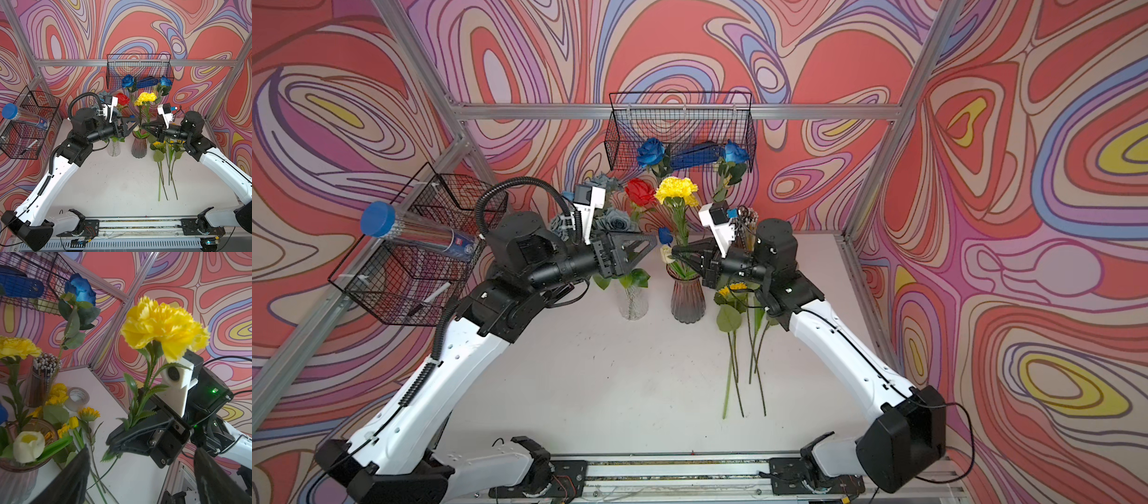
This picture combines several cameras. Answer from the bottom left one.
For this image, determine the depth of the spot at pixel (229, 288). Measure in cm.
52.5 centimetres
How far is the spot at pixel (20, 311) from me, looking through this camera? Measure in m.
0.489 metres
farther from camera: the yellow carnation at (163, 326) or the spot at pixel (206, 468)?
the yellow carnation at (163, 326)
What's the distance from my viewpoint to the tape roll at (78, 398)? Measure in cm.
69.8 centimetres
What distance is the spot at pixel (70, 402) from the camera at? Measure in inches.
24.8 inches
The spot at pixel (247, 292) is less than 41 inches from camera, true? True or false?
true
